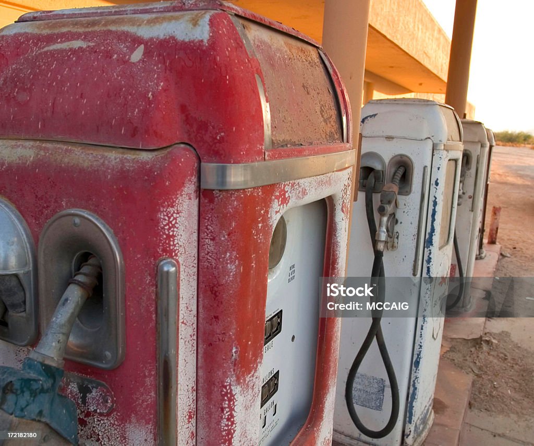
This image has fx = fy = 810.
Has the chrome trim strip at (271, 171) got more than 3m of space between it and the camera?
no
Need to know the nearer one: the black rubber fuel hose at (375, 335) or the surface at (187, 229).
the surface at (187, 229)
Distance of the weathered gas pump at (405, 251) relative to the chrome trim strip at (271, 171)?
1.50m
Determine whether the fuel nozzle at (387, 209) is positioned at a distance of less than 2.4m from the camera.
no
